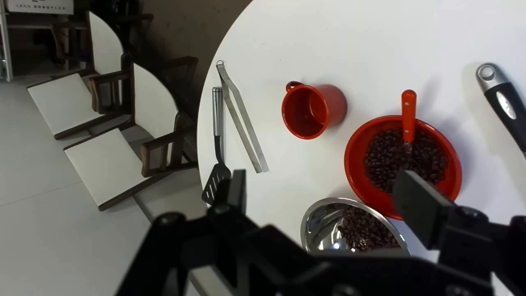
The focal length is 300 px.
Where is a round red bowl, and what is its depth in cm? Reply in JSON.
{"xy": [354, 165], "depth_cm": 53.1}
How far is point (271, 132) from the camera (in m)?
0.682
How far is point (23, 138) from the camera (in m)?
1.772
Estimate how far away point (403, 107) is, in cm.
41.7
